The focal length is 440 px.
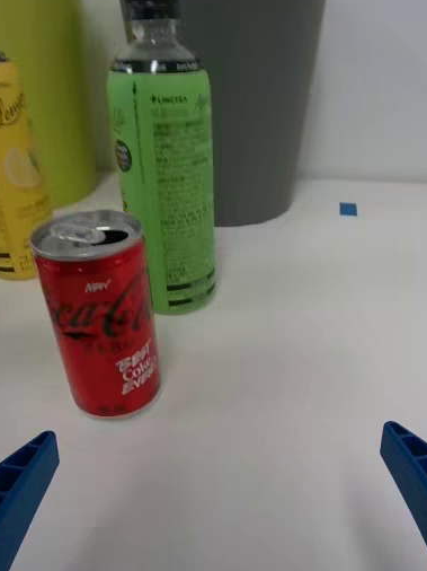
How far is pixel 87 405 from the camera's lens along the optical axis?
0.788 feet

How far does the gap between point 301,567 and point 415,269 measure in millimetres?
286

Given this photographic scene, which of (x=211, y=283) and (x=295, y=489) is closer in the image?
(x=295, y=489)

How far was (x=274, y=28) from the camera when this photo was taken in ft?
1.220

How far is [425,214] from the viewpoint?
1.609 ft

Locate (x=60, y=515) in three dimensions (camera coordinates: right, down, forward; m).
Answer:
(-0.071, 0.106, 0.197)

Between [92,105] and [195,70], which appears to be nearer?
[195,70]

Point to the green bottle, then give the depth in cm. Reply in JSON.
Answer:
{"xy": [167, 187], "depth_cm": 28.0}

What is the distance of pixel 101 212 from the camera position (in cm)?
22.9

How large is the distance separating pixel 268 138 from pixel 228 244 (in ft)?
0.351

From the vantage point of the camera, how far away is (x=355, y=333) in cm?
30.8

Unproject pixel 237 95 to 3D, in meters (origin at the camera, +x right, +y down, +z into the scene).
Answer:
(0.021, -0.166, 0.394)

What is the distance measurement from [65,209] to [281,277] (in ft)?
0.938

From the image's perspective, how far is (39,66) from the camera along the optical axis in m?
0.443

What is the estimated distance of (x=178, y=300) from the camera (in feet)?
1.065

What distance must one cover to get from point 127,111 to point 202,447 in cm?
19.3

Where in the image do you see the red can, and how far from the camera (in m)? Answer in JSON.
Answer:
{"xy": [99, 316], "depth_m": 0.208}

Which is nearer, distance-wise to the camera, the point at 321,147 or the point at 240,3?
the point at 240,3

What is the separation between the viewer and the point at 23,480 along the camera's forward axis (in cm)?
11.7
